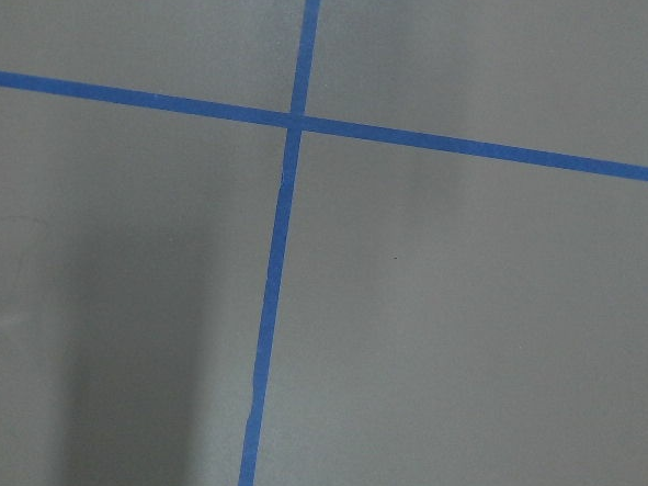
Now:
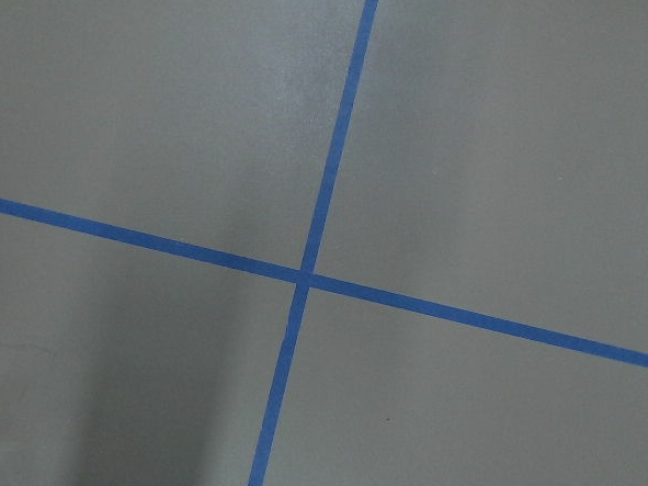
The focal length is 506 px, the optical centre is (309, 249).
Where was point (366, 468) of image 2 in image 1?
[377, 309]
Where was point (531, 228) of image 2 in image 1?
[535, 46]
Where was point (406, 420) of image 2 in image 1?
[414, 258]
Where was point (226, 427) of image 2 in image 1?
[231, 280]
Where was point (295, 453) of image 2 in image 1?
[304, 300]
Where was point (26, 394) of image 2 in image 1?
[23, 265]
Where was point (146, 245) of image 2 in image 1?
[123, 101]
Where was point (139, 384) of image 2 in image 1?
[137, 245]
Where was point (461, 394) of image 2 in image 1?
[469, 227]
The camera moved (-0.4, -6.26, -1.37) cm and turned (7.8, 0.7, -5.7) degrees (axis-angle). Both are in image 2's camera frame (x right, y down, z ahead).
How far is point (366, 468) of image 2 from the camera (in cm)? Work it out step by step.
Same point in image 1: (377, 309)
Lens distortion: small
Corrected for the turn = (377, 309) rotated by (-7.8, -0.7, 5.7) degrees = (363, 387)
Shift in y = 387 - 468 = -81 px
Pixels from centre = 387 - 249 = 138 px
Depth = (focal length * move down - pixels from centre * move ahead) / shift = (506 * (-6.26) - 138 * (-1.37)) / (-81) = (-3167.56 - (-189.06)) / (-81) = -2978.5 / (-81) = 36.8 cm
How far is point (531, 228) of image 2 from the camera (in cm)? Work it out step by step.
Same point in image 1: (535, 46)
Lens distortion: small
Corrected for the turn = (535, 46) rotated by (-7.8, -0.7, 5.7) degrees = (534, 145)
Shift in y = 145 - 228 = -83 px
Pixels from centre = 145 - 249 = -104 px
Depth = (focal length * move down - pixels from centre * move ahead) / shift = (506 * (-6.26) - (-104) * (-1.37)) / (-83) = (-3167.56 - 142.48) / (-83) = -3310.04 / (-83) = 39.9 cm
